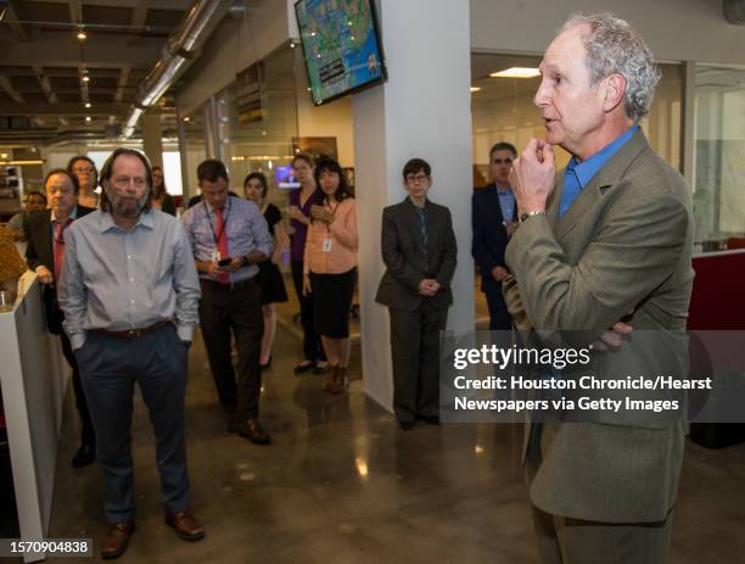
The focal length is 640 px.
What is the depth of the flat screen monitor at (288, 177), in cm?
733.6
